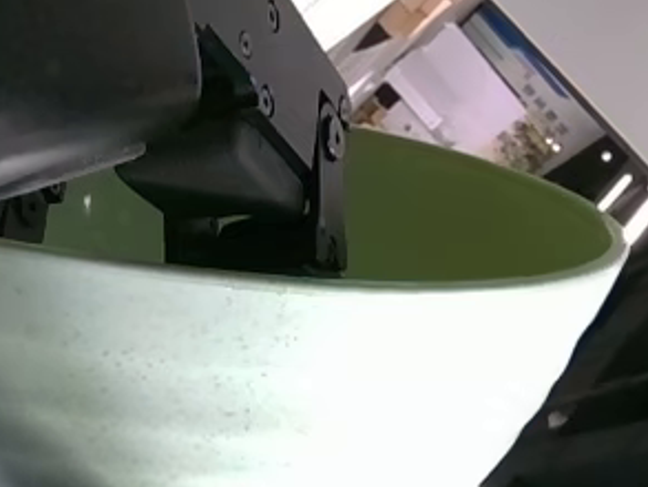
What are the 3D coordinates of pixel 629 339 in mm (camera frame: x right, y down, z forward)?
(1786, 580, 5286)

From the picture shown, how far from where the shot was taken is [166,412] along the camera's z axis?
0.371ft

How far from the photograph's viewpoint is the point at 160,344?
107mm

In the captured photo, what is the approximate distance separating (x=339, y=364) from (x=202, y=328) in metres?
0.019

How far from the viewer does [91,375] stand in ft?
0.356

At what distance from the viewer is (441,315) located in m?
0.117

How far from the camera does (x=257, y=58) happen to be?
127mm

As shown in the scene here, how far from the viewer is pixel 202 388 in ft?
0.366

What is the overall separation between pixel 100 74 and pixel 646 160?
1.169 m

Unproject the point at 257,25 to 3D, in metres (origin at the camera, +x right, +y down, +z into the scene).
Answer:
(-0.010, -0.031, 0.128)

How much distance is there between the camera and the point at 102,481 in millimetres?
119

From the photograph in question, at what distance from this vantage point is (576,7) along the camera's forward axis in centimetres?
120.8

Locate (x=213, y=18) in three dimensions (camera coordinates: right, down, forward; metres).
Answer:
(-0.015, -0.029, 0.116)

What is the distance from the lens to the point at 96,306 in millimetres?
104
